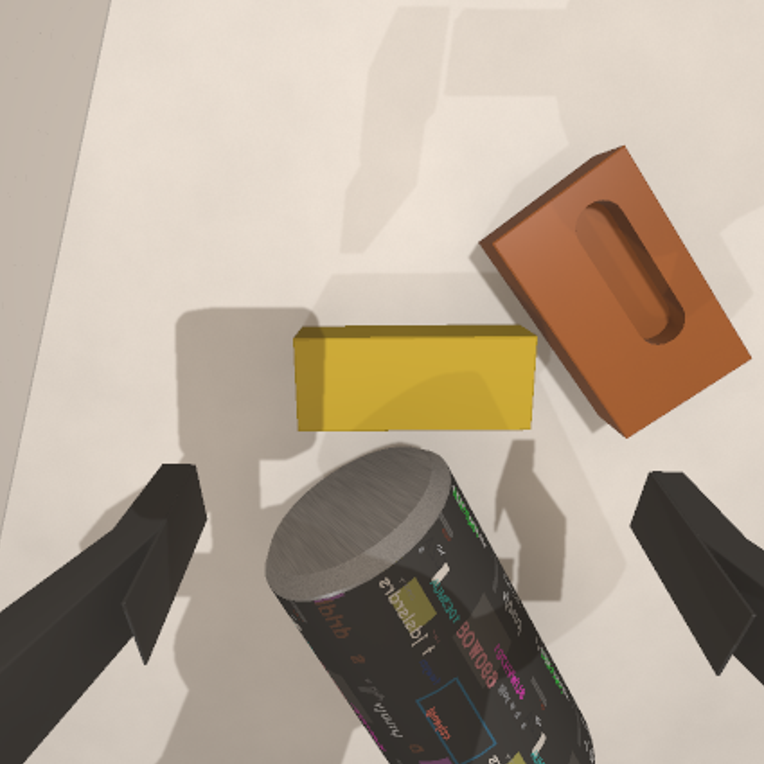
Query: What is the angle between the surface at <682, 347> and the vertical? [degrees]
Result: Roughly 89 degrees.
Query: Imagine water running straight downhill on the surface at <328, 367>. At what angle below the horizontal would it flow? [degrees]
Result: Roughly 0 degrees.
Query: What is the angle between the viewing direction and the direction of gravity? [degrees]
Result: Roughly 18 degrees.
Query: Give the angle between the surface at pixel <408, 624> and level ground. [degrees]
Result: Roughly 14 degrees.
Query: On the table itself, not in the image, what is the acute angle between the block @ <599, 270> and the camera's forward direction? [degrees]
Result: Roughly 35 degrees.
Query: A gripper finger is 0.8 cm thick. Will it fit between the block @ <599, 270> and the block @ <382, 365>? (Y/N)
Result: N.
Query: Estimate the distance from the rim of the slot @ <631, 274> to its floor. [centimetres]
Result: Roughly 0.8 cm.
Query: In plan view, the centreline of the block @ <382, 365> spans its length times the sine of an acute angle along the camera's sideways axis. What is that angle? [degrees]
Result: Roughly 89 degrees.
